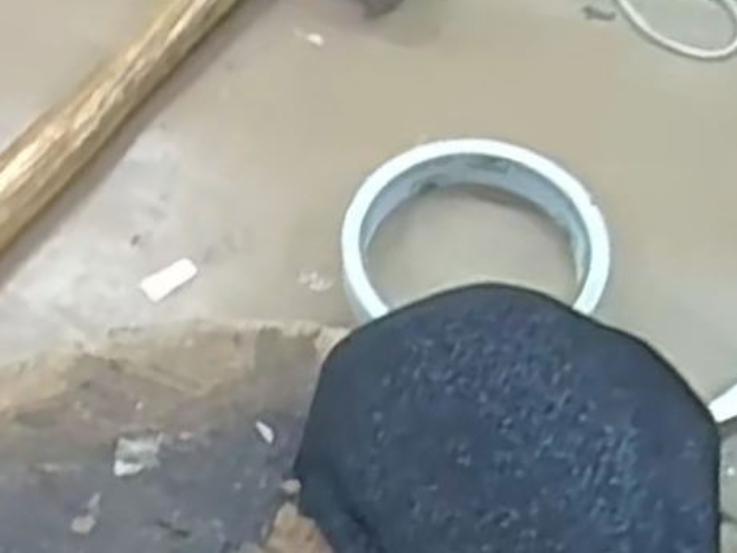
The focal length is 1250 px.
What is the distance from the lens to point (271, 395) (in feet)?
1.324

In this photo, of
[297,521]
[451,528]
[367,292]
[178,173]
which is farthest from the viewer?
[178,173]

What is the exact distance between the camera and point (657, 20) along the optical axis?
0.503 m

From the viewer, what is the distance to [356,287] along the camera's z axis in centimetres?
42.9

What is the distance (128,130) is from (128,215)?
0.125 ft

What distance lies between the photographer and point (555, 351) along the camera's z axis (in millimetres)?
369

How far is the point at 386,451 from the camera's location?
35.8 cm

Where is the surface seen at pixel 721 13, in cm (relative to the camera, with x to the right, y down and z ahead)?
(13.7, -10.2, 50.1)

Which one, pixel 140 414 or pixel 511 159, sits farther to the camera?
pixel 511 159

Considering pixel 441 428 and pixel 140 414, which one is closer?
pixel 441 428

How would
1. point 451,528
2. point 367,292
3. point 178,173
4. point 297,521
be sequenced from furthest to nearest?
point 178,173, point 367,292, point 297,521, point 451,528

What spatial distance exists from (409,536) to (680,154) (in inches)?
8.01

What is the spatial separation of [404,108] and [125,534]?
0.201 metres

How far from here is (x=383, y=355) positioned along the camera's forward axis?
372 millimetres

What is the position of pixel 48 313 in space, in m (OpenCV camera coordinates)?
(-0.114, 0.013, 0.439)

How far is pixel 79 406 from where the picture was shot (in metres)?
0.400

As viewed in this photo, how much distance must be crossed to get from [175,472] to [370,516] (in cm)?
7.1

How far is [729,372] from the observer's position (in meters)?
0.417

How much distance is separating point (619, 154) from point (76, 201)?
203 mm

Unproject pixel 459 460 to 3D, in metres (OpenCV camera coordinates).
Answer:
(0.025, 0.052, 0.353)

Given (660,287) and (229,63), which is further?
(229,63)

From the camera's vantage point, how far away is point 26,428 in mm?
394

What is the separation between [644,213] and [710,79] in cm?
6.7
